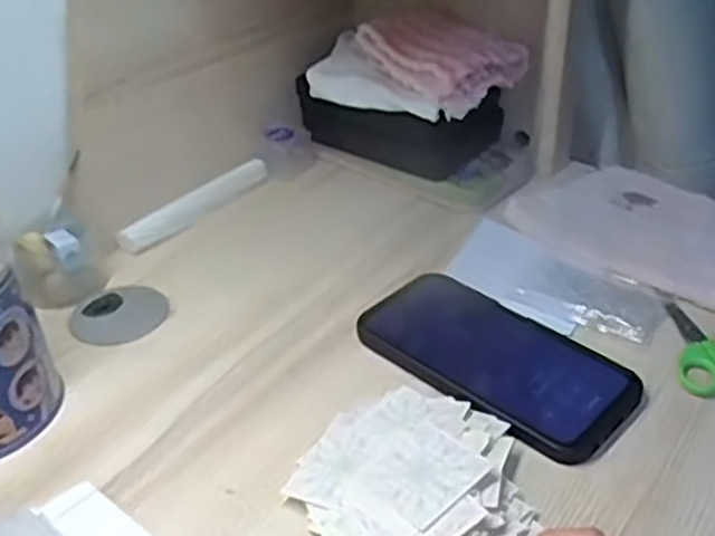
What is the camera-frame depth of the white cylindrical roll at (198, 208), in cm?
62.8
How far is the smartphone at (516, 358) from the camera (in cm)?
48.4
